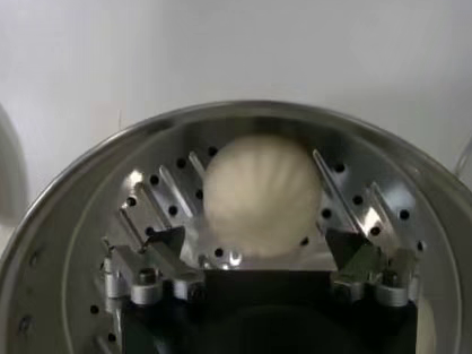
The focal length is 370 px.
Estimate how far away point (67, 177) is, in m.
0.184
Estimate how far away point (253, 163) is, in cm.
21.2
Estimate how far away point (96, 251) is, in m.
0.261
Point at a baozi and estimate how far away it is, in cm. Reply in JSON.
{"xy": [261, 197], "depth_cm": 20.7}
